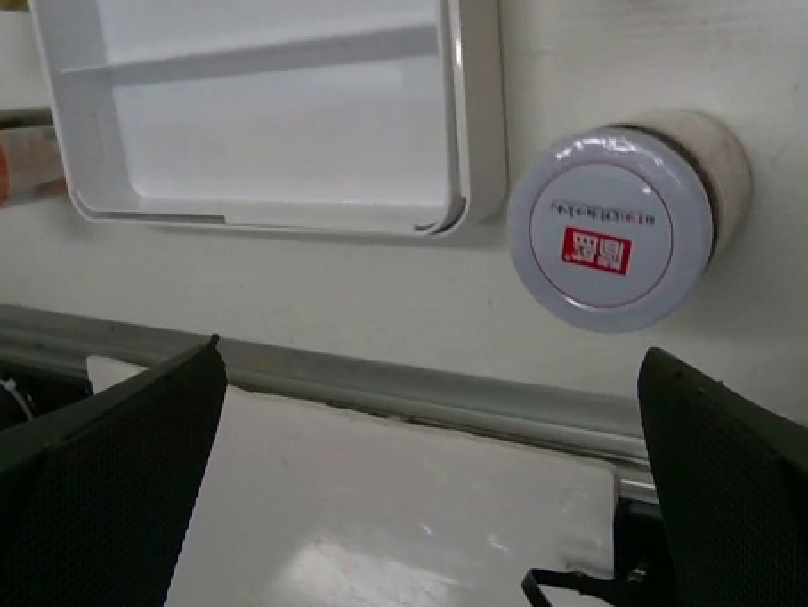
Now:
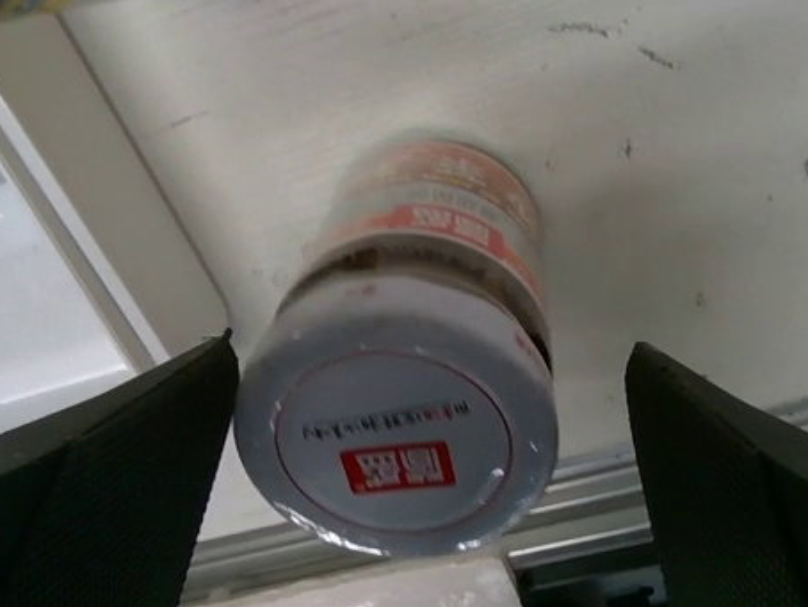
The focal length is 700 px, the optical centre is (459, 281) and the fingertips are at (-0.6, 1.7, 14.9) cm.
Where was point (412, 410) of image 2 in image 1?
[620, 211]
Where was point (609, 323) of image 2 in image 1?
[774, 305]
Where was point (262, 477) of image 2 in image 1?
[513, 229]
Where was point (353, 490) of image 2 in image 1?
[562, 257]
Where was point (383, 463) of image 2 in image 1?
[588, 244]
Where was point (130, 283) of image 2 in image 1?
[469, 145]
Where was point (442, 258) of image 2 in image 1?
[677, 144]
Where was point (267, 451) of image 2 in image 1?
[525, 211]
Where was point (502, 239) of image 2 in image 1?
[718, 162]
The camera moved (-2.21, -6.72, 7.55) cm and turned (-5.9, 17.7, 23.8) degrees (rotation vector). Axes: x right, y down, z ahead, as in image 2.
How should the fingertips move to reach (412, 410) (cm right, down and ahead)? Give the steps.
In image 1: (620, 211)
Lens distortion: small
With the camera's turn undone = (620, 211) rotated by (5.9, -17.7, -23.8) degrees = (351, 125)
Shift in y = 125 − 410 = -285 px
Pixels from centre = 125 − 281 = -156 px
Depth = (focal length × move down − pixels from centre × move ahead) / shift = (700 × (-6.72) − (-156) × 7.55) / (-285) = (-4704 − (-1177.8)) / (-285) = -3526.2 / (-285) = 12.4 cm
Right of the camera = (x − centre x) × depth / focal length = (412 − 459) × 12.4 / 700 = -0.8 cm
Down from the camera = (y − centre y) × depth / focal length = (410 − 281) × 12.4 / 700 = 2.3 cm
From the fingertips = (right, down, depth) − fingertips = (-0.8, 2.3, 12.4) − (-0.6, 1.7, 14.9) = (-0.2, 0.6, -2.5) cm
Between the fingers? maybe
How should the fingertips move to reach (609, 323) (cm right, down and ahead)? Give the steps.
In image 1: (774, 305)
Lens distortion: small
With the camera's turn undone = (774, 305) rotated by (5.9, -17.7, -23.8) degrees = (517, 158)
Shift in y = 158 − 323 = -165 px
Pixels from centre = 158 − 281 = -123 px
Depth = (focal length × move down − pixels from centre × move ahead) / shift = (700 × (-6.72) − (-123) × 7.55) / (-165) = (-4704 − (-928.65)) / (-165) = -3775.35 / (-165) = 22.9 cm
Right of the camera = (x − centre x) × depth / focal length = (609 − 459) × 22.9 / 700 = 4.9 cm
Down from the camera = (y − centre y) × depth / focal length = (323 − 281) × 22.9 / 700 = 1.4 cm
From the fingertips = (right, down, depth) − fingertips = (4.9, 1.4, 22.9) − (-0.6, 1.7, 14.9) = (5.5, -0.3, 8.0) cm
Between the fingers? no
